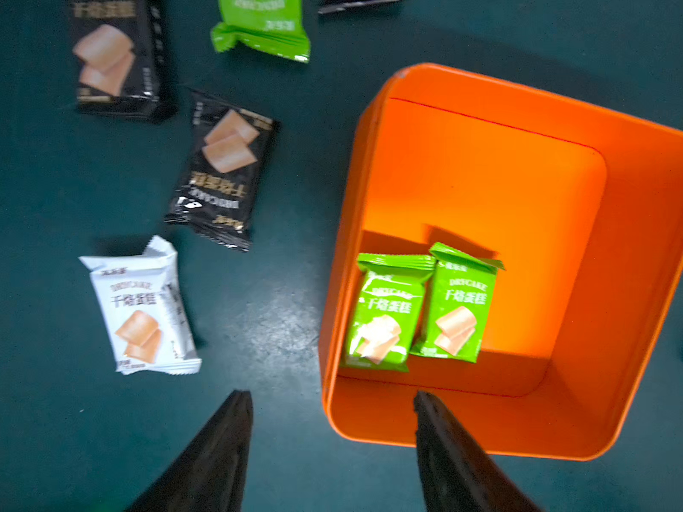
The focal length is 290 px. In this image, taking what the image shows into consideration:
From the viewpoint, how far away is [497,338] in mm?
220

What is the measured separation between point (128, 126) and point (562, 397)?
13.41 inches

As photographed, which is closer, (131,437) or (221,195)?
(221,195)

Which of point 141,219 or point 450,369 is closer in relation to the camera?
point 141,219

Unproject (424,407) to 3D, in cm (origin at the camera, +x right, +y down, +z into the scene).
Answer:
(2.5, 4.4, 8.9)

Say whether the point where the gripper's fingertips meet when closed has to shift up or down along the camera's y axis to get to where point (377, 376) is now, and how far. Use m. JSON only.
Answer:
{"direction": "down", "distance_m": 0.035}

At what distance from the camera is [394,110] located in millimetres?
182

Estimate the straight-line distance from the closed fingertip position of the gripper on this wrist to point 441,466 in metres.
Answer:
0.034

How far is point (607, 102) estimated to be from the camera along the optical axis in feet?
0.645

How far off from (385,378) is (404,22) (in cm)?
22.4

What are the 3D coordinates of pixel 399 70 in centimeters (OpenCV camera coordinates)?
(3.6, -10.9, 17.9)

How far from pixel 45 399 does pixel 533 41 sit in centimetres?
39.7

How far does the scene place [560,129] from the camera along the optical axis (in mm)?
177

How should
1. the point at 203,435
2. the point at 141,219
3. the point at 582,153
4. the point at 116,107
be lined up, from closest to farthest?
1. the point at 203,435
2. the point at 116,107
3. the point at 141,219
4. the point at 582,153

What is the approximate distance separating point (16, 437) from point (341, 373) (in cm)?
23.2

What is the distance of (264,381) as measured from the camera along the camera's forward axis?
0.210 m

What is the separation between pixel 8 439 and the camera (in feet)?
0.648

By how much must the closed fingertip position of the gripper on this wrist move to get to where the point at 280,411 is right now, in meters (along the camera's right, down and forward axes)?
(-0.044, 0.060, 0.120)

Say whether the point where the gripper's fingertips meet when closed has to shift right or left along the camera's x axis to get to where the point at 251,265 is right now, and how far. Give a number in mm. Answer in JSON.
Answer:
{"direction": "left", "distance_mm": 59}

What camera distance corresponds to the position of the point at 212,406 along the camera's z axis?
8.22 inches

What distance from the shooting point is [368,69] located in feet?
0.579

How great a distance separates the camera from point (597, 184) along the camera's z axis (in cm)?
20.6

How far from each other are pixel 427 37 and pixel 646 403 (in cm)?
32.8

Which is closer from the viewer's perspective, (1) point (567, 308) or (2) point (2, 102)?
(2) point (2, 102)

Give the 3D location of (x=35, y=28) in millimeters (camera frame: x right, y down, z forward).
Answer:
(-172, -120, 154)

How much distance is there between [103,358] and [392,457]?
22.5cm

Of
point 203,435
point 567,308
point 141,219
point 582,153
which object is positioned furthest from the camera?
point 567,308
